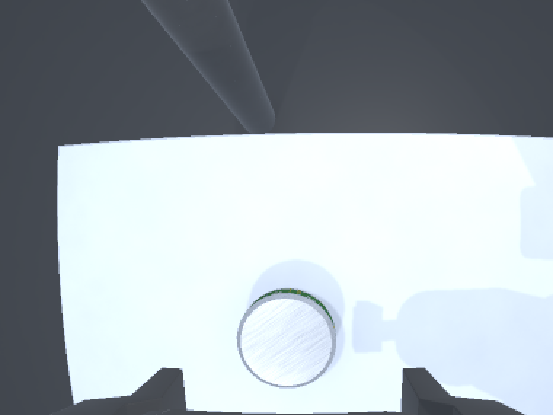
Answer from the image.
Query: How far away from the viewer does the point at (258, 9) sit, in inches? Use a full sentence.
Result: The camera sees the point at (258, 9) at a depth of 48.5 in.
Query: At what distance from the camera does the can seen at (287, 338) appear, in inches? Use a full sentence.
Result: The can seen at (287, 338) is at a depth of 14.6 in.
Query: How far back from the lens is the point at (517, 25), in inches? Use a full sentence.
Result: Looking through the camera, the point at (517, 25) is about 45.8 in away.
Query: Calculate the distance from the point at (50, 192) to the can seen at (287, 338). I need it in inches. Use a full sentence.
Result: The vector from the point at (50, 192) to the can seen at (287, 338) has a length of 45.5 in.
